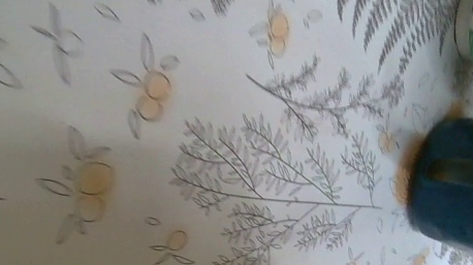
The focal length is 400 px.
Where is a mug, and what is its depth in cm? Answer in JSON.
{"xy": [468, 190], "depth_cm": 22.4}
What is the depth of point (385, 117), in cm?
22.3
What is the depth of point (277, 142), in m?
0.18
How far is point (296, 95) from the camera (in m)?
0.18
